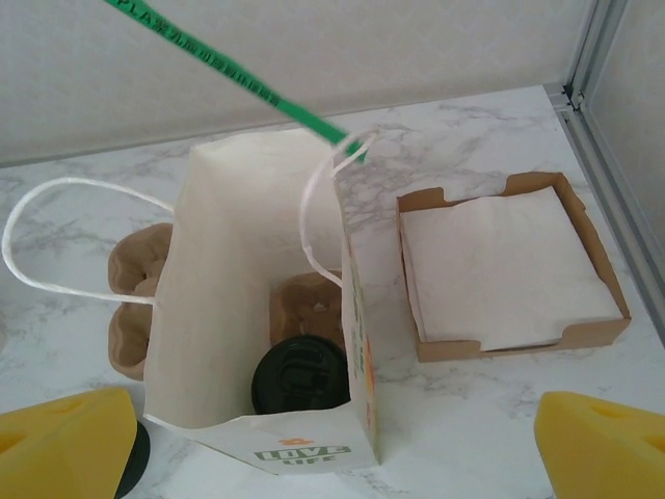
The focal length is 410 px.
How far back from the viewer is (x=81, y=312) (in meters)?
0.597

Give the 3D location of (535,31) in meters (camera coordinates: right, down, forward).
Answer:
(0.315, -0.343, 0.628)

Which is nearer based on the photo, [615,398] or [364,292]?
[615,398]

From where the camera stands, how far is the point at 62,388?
53.3 cm

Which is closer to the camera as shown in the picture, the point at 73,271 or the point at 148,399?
the point at 148,399

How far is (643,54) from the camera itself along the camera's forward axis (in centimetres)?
53.9

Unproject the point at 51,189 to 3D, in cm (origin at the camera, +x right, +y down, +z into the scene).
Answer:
(-53.8, -12.1, 77.7)

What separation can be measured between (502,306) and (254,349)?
0.904ft

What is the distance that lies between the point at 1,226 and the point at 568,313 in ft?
3.017

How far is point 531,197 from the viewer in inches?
20.49

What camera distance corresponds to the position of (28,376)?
553 millimetres

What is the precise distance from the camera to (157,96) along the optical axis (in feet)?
2.413

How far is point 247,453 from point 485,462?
23.9 centimetres

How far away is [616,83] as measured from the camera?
0.603 metres

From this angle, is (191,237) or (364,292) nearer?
(191,237)

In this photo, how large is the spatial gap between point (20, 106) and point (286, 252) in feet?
2.210

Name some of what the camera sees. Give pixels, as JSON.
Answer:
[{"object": "green straw", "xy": [223, 73]}]

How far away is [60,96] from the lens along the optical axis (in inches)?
29.07
